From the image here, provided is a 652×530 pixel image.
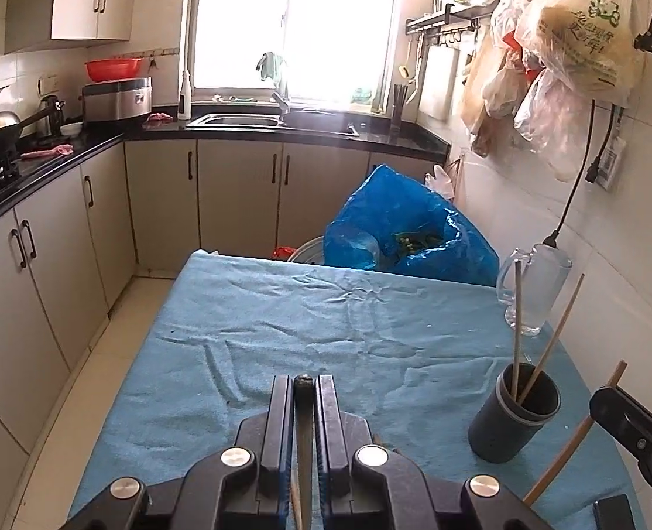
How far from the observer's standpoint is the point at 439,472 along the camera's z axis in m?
0.34

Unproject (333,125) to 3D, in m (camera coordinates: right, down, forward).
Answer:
(0.041, -0.620, 1.517)

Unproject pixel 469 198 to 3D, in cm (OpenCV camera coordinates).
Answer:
(53.9, -25.5, 125.9)

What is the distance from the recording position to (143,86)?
1311mm

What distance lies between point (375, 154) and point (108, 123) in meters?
1.19

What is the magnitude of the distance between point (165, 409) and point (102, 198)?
1242 millimetres

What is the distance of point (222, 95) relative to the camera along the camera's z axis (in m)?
1.89

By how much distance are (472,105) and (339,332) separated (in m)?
0.94

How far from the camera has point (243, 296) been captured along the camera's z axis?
1.838 feet

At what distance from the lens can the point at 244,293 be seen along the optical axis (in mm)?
567

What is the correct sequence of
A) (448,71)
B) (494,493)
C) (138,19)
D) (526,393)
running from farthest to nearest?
(138,19) → (448,71) → (526,393) → (494,493)

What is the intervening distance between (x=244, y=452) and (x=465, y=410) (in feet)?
1.39

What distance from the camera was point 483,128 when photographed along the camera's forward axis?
1020 mm

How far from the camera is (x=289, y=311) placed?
545 mm

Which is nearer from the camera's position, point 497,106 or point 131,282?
point 497,106

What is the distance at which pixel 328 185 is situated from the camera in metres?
1.54

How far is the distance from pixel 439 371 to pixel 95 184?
53.54 inches

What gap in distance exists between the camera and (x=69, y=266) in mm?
1060

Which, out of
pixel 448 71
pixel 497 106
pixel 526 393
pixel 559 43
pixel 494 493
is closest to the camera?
pixel 494 493

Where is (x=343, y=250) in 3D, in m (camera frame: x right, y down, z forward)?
(0.042, -0.035, 0.847)

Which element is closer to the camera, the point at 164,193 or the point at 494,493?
the point at 494,493

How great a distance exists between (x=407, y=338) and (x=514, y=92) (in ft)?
2.62

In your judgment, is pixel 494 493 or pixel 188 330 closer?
pixel 494 493
